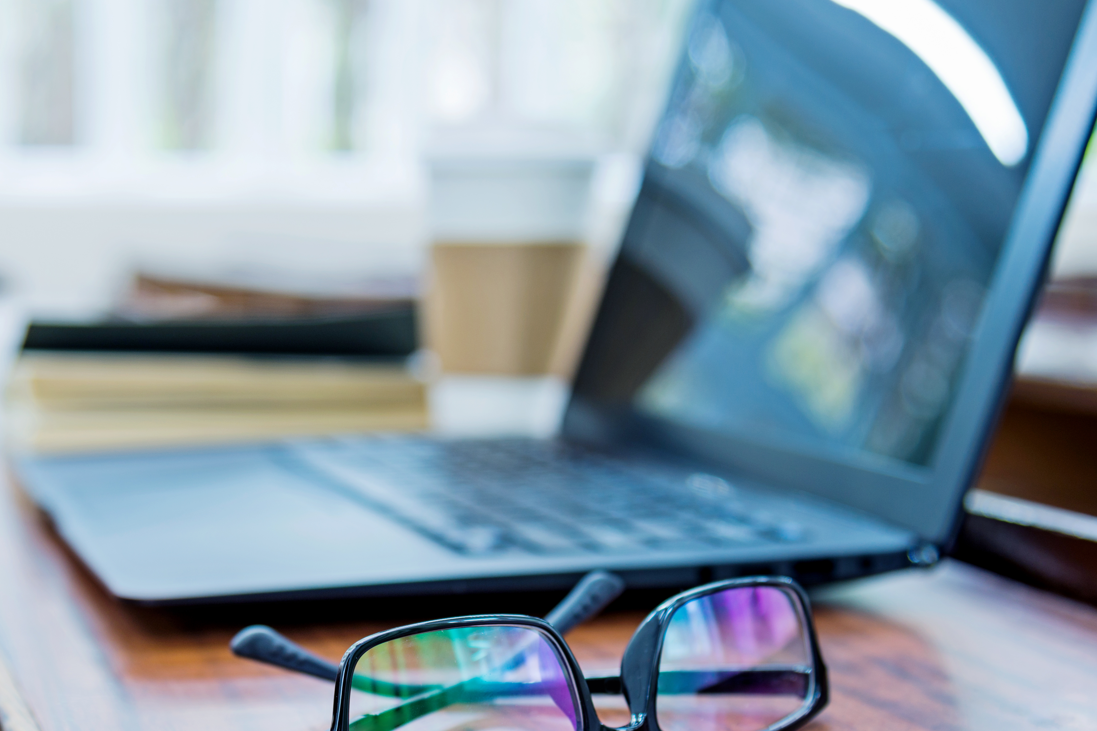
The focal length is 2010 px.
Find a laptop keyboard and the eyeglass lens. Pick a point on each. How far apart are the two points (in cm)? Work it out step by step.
Laptop keyboard: pixel (537, 497), depth ≈ 69.8 cm
Eyeglass lens: pixel (460, 708), depth ≈ 51.1 cm
Gap in the image plane ≈ 6.4 cm
Depth gap = 69.8 − 51.1 = 18.7 cm
Distance = √(gap in the image plane² + depth gap²) = √(6.4² + 18.7²) = 19.8 cm
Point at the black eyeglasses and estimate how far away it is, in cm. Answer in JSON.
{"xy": [542, 693], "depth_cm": 48.7}
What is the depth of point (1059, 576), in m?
0.642
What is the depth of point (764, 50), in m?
0.805
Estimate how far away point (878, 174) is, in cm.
70.6
